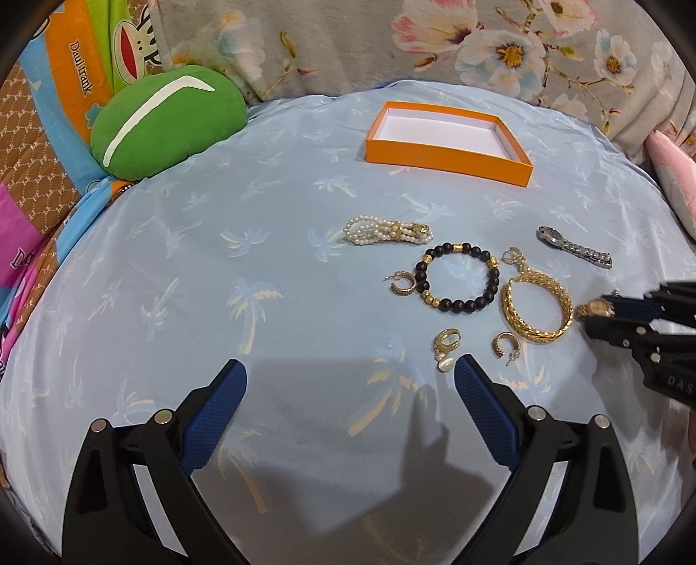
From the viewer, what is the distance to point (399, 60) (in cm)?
41.8

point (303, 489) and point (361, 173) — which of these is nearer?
point (303, 489)

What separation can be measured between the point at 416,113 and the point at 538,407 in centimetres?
48.9

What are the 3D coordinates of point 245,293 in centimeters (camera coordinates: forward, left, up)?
(18.0, 7.2, -0.8)

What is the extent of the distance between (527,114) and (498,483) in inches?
24.40

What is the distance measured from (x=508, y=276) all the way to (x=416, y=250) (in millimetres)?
75

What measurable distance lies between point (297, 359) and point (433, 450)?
3.50 inches

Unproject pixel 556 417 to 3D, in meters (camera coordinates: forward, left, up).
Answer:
(0.104, -0.120, -0.078)

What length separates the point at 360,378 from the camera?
0.449 ft

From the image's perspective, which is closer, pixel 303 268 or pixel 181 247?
pixel 303 268

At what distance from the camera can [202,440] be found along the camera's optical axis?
68 millimetres

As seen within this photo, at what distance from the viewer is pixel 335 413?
12.5 centimetres

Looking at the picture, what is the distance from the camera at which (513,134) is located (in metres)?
0.37

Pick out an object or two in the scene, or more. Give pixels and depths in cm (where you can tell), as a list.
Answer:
- pearl bracelet [388,231]
- gold braided bangle [537,309]
- pearl drop earring [445,349]: 14.1 cm
- black bead bracelet [459,276]

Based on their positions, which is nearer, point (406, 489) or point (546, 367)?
point (406, 489)

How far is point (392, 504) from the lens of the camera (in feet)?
0.30

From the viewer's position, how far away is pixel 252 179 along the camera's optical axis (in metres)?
0.30

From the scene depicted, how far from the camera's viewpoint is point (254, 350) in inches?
5.92
